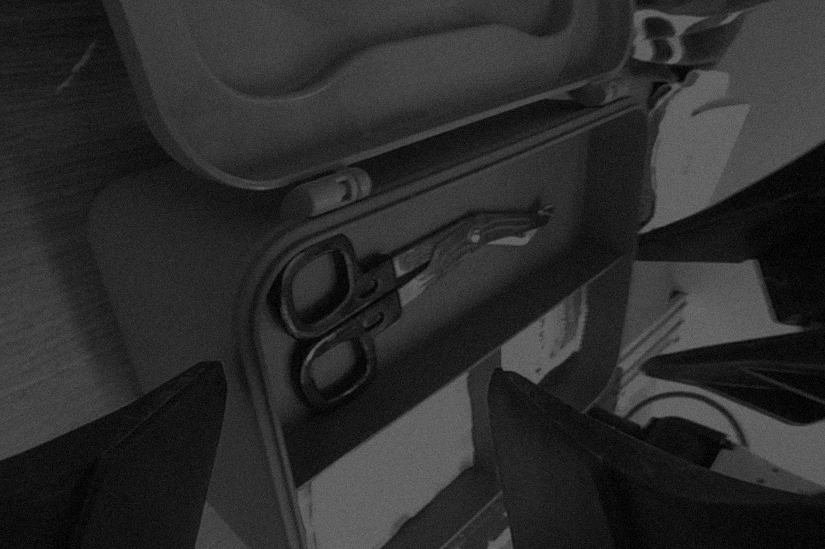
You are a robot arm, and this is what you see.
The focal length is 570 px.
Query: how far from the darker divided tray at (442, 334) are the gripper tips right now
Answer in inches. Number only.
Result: 3.3
